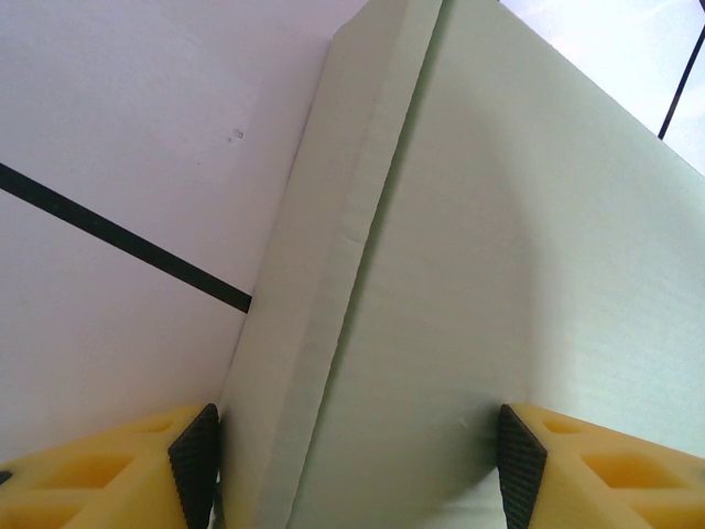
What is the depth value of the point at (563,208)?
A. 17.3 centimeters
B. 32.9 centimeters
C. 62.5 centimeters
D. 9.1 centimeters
D. 9.1 centimeters
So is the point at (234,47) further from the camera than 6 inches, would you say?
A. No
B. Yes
A. No
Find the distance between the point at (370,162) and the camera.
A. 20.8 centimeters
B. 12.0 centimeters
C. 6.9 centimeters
C. 6.9 centimeters
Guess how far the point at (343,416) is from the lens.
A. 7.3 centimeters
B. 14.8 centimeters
A. 7.3 centimeters
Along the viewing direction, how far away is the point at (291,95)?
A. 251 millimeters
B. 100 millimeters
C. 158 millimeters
B. 100 millimeters
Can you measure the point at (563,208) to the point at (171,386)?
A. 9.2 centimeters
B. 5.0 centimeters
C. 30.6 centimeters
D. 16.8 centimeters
A. 9.2 centimeters
